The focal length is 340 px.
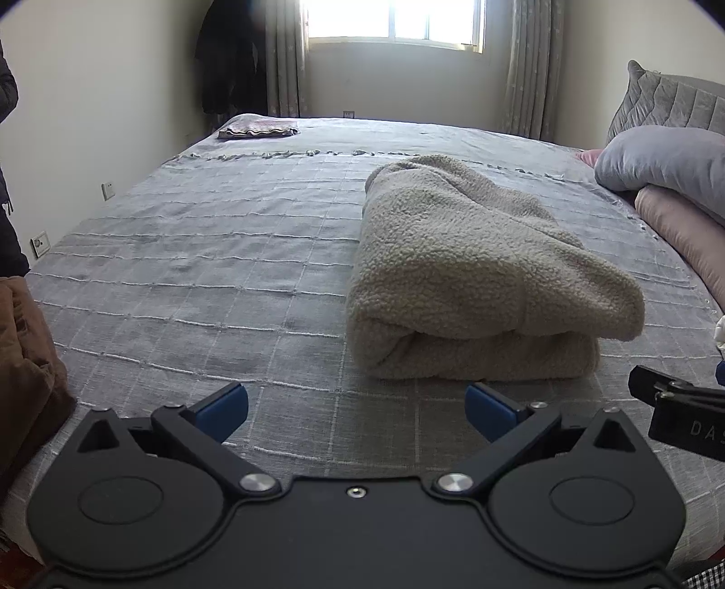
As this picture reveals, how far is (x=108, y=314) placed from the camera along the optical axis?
0.364m

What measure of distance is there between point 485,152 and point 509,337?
0.985 metres

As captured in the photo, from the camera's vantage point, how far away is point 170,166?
2.852 feet

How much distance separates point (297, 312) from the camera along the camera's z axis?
14.93 inches

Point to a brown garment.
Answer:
(27, 372)

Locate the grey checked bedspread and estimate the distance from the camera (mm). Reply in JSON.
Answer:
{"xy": [204, 281], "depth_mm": 422}

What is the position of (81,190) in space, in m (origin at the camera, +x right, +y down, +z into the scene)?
(-1.202, -0.513, 1.049)

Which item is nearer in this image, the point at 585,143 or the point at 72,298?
the point at 72,298

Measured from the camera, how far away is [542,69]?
1.696 m

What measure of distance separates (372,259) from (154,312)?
28.5 cm

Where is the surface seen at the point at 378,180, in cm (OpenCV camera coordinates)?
(3.2, -17.0, 43.1)

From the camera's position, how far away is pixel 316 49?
1.911m

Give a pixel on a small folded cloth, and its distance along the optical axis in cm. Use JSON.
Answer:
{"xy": [258, 132], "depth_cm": 109.6}

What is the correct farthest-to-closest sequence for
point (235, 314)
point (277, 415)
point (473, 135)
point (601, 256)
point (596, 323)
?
1. point (473, 135)
2. point (601, 256)
3. point (235, 314)
4. point (277, 415)
5. point (596, 323)

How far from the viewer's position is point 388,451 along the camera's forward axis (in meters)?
0.254

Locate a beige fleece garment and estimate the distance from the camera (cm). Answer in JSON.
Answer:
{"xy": [467, 272], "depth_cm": 24.4}

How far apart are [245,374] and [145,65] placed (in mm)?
1954

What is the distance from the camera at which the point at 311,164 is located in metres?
0.822

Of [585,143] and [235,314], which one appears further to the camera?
[585,143]

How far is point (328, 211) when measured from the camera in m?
0.580

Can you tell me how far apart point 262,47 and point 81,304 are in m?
2.258
